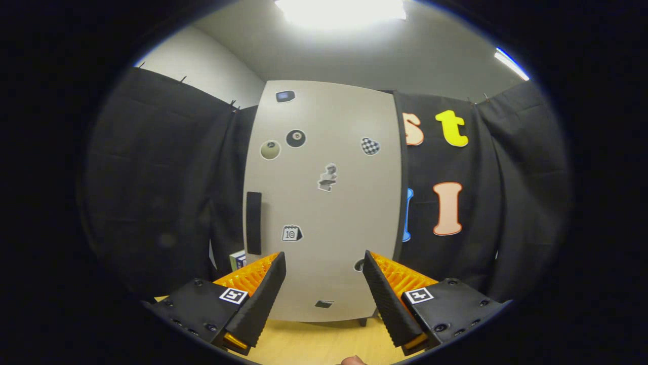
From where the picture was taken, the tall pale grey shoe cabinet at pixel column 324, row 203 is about 37.0cm away.
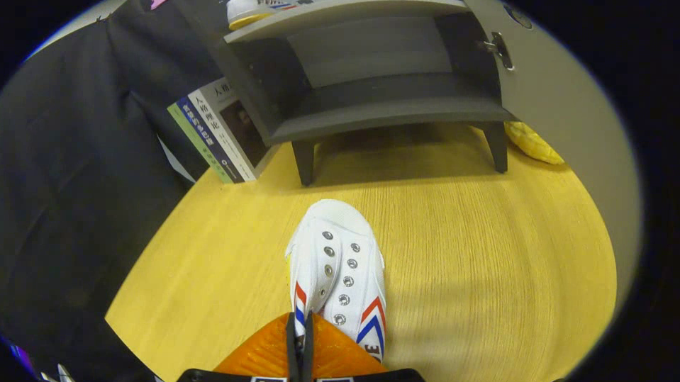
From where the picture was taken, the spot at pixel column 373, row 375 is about 5.7cm away.
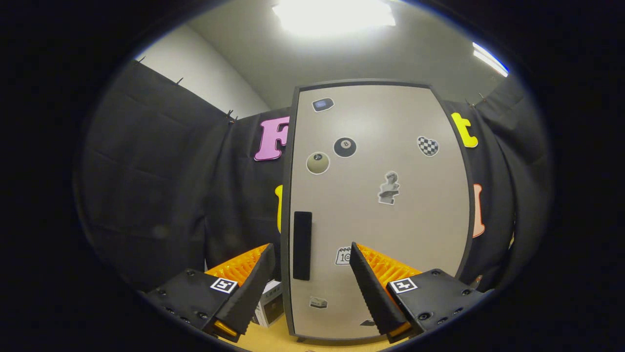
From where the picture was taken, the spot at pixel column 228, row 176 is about 84.2cm away.
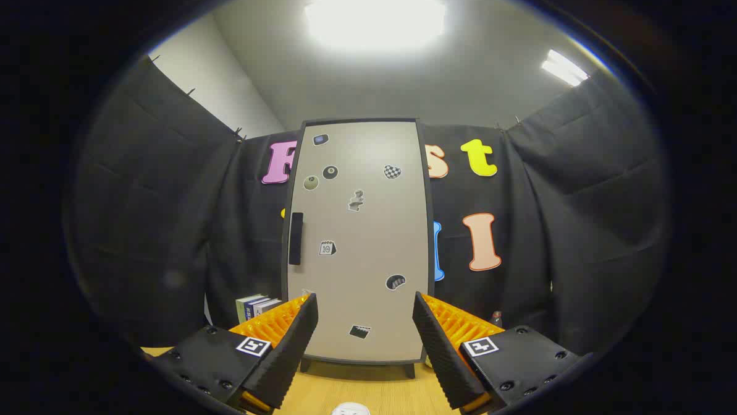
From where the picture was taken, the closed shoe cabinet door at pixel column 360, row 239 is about 48.6cm away.
